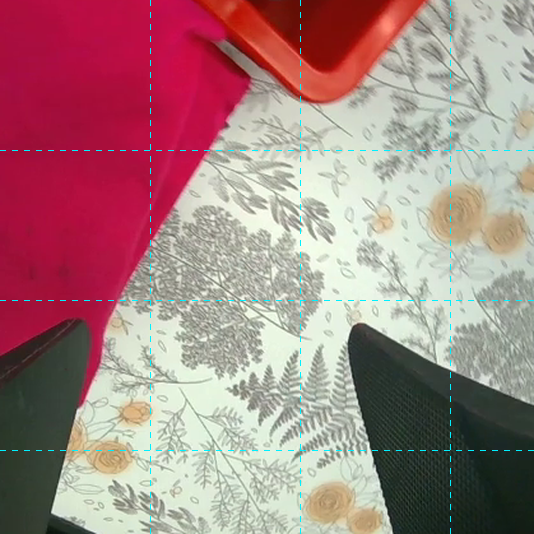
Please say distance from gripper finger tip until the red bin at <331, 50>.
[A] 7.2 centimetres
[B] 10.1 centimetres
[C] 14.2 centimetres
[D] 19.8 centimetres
[C]
